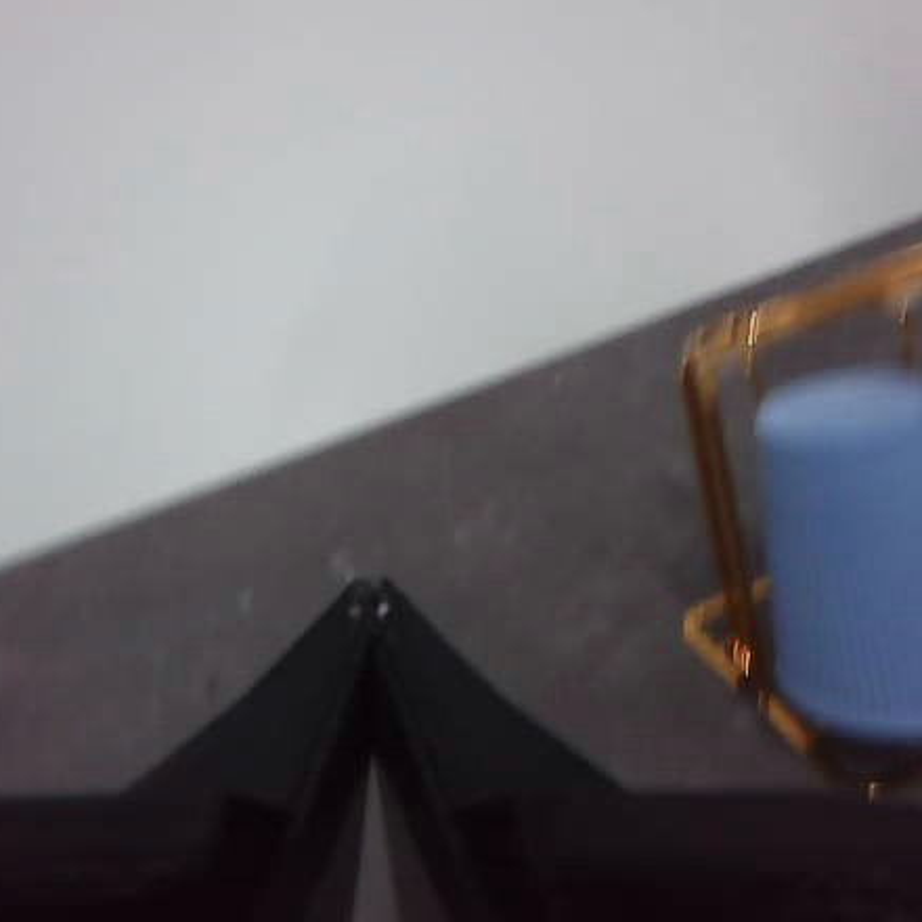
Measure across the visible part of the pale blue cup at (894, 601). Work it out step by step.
Physical size ≈ 12.7 cm
Edge pixels: (876, 369), (905, 741)
Size in pixels = √((905 - 876)² + (741 - 369)²) = 373 px
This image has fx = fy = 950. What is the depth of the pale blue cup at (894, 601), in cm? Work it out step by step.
Distance from the camera = focal length × physical size / size in pixels = 950 × 12.7 / 373 = 32.3 cm
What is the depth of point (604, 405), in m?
0.724
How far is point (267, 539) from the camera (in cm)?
68.9
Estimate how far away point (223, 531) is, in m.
0.722
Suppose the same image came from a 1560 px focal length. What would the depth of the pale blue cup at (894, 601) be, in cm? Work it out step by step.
Distance from the camera = focal length × physical size / size in pixels = 1560 × 12.7 / 373 = 53.1 cm
